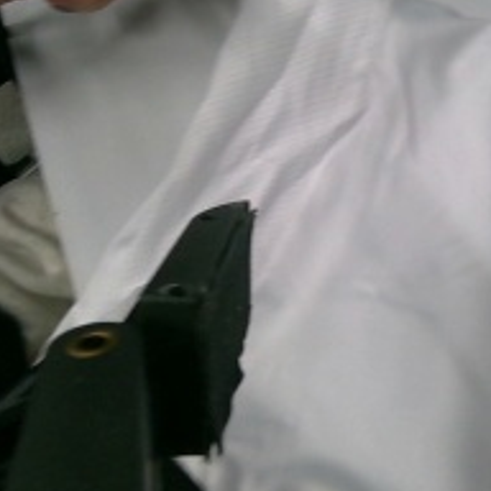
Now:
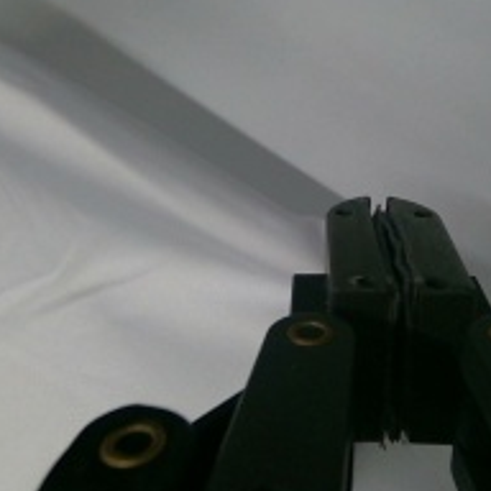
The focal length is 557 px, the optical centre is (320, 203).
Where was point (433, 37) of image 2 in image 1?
out of view
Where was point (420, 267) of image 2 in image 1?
on the gripper
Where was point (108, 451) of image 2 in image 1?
on the gripper
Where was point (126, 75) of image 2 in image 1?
out of view
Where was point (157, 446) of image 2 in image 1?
on the gripper
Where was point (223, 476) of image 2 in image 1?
on the gripper
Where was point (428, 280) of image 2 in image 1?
on the gripper
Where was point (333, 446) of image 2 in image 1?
on the gripper
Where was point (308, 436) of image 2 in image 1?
on the gripper
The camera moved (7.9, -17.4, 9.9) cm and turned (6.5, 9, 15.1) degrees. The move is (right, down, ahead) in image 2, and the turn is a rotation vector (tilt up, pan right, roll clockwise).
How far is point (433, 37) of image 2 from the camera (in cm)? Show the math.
Same point in image 1: out of view, so can't triangulate
Depth ≈ 16.3 cm
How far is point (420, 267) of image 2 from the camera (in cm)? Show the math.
Same point in image 1: it moves with the camera, so can't triangulate
Depth ≈ 8.1 cm
